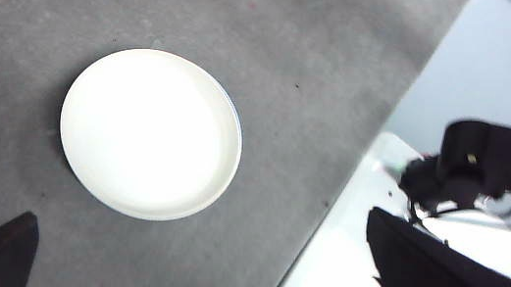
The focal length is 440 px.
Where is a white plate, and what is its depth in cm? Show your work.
Location: (150, 133)
Edge pixels: (67, 93), (234, 176)
Size in the image = sqrt((234 - 67)**2 + (176 - 93)**2) = 186 px
Physical size ~ 20.5 cm
Depth = focal length * physical size / size in the image = 440 * 20.5 / 186 = 48.5 cm
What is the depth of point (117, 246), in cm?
46.5
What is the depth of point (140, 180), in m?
0.489
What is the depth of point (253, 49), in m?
0.608
